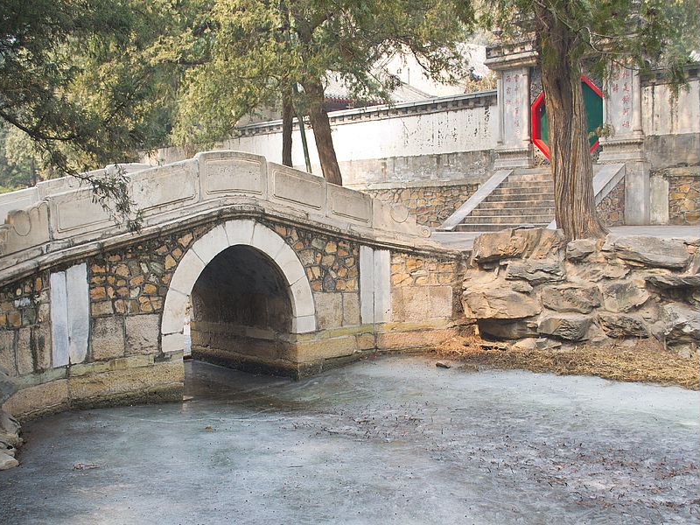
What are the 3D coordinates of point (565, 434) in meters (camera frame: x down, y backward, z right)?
(1.70, -8.27, 2.13)

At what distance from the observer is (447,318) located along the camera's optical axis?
12.9 m

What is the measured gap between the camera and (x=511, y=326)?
12165 millimetres

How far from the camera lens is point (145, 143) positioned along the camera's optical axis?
318 inches

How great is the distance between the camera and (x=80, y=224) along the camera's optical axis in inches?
375

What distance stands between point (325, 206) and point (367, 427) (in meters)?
3.90

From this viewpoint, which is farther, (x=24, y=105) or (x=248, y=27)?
(x=248, y=27)

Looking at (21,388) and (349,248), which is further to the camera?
(349,248)

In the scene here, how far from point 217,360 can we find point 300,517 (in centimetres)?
721

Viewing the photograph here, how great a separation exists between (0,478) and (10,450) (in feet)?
1.91

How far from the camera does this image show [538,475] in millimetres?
7096

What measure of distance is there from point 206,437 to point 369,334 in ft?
13.7

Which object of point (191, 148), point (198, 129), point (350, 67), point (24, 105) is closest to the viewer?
point (24, 105)

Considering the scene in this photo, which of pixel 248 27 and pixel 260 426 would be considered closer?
pixel 260 426

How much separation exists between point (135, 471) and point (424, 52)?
8.63m

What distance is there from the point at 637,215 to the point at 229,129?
7.75 m

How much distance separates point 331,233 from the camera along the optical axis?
38.8ft

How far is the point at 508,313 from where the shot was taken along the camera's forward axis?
474 inches

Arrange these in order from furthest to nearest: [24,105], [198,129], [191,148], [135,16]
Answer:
1. [191,148]
2. [198,129]
3. [135,16]
4. [24,105]

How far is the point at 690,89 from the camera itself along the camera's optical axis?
15.7 meters

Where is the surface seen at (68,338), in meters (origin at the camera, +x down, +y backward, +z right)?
(0.85, -9.43, -3.17)

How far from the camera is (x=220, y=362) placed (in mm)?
13258

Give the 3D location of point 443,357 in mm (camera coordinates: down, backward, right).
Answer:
(1380, -12161, 1354)
